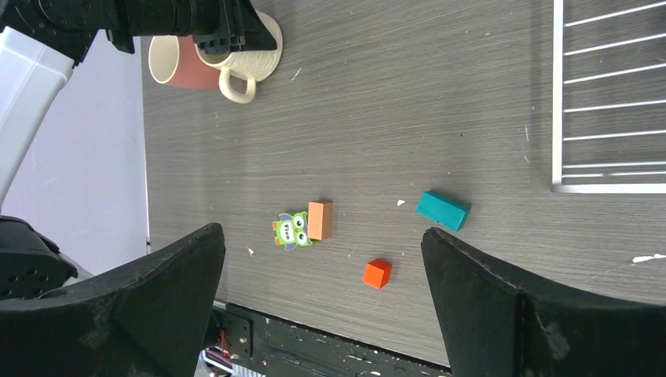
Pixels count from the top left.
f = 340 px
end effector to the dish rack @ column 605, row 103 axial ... 172 millimetres
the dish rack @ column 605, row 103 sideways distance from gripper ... right by 251 millimetres
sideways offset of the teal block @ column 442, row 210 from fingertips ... right by 125 millimetres
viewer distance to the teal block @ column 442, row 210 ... 364 millimetres
